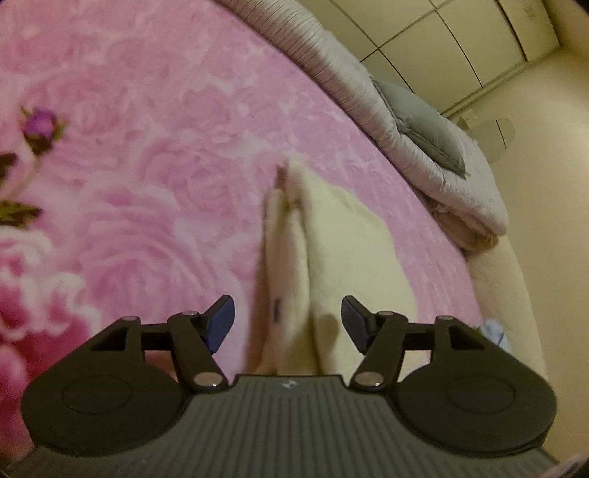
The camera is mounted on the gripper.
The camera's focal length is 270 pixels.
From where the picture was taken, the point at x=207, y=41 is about 0.345 m away.
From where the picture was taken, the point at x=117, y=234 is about 0.149 m away.
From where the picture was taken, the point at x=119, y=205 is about 0.157 m away.
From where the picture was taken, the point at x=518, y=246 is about 1.144 m away.
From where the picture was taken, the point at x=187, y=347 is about 0.075 m away.
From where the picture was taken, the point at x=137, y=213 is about 0.166 m away.
